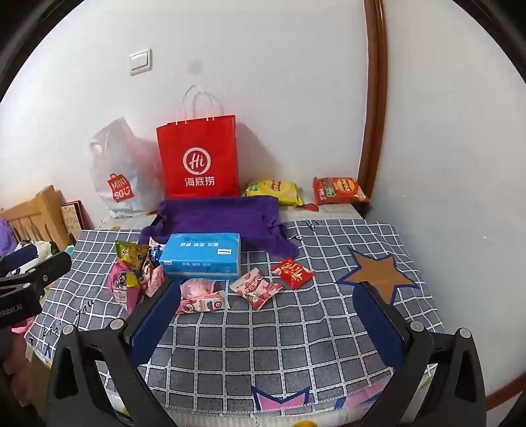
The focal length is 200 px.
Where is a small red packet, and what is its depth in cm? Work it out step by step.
Location: (289, 270)
Endpoints: (280, 262), (305, 282)
Size in pixels = √((305 - 280)² + (282 - 262)²) = 32 px
True size ≈ 6.2 cm
Distance from the camera = focal length × true size / size in pixels = 200 × 6.2 / 32 = 38.8 cm
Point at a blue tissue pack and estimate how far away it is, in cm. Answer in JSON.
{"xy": [207, 255], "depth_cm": 35.7}
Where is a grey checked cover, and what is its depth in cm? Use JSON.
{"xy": [307, 340], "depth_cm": 27.1}
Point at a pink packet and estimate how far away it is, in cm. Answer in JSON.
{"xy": [121, 282], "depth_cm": 28.1}
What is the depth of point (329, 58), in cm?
47.6
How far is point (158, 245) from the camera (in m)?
0.41
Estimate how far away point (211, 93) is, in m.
0.53
